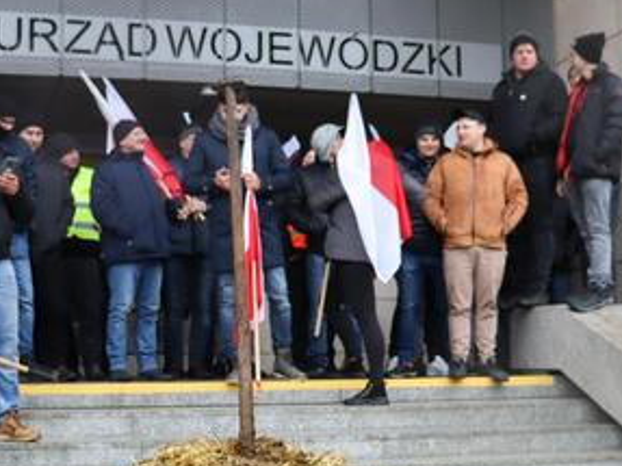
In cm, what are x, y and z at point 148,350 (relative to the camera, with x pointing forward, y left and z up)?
(876, 130, -94)

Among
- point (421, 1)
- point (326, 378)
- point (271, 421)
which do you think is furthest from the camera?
point (421, 1)

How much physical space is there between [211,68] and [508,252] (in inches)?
201

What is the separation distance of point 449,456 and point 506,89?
362cm

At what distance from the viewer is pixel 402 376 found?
9472mm

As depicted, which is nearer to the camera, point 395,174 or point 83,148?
point 395,174

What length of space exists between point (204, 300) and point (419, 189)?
6.76 ft

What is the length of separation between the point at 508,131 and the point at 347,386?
2.79 m

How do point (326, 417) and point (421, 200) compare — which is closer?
point (326, 417)

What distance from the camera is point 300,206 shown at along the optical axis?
9.26m

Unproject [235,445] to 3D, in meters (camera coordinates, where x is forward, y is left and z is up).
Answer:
(4.07, 0.28, -0.79)

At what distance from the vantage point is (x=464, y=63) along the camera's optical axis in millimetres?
14352

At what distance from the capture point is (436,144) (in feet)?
33.0

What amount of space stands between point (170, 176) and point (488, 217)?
2.60m

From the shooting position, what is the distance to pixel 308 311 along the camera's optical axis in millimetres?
9861

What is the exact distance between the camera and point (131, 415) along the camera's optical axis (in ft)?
25.0

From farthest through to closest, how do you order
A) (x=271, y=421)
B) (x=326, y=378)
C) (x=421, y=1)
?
(x=421, y=1), (x=326, y=378), (x=271, y=421)

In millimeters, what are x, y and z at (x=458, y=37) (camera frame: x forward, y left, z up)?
(14378, -1883, 2493)

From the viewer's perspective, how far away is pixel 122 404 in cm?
779

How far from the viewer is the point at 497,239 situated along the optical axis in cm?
889

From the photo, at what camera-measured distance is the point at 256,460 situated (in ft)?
13.0

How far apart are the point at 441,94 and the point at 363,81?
1.05 metres

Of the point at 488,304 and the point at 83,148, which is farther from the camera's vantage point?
the point at 83,148
